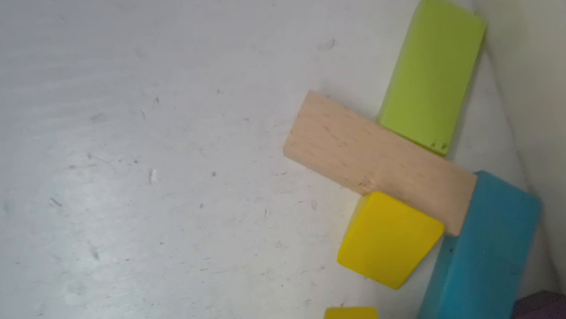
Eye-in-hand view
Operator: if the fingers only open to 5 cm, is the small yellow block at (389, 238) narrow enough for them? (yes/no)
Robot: yes
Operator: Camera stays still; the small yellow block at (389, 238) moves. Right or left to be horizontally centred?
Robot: left
